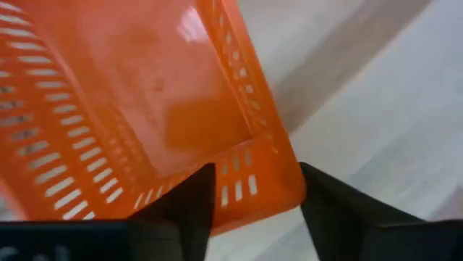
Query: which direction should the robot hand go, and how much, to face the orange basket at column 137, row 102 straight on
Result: left by 6.8 centimetres, up by 2.5 centimetres
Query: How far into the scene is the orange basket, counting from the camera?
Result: 14.0 centimetres
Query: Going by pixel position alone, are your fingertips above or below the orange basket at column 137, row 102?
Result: below
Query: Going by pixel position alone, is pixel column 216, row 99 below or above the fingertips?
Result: above
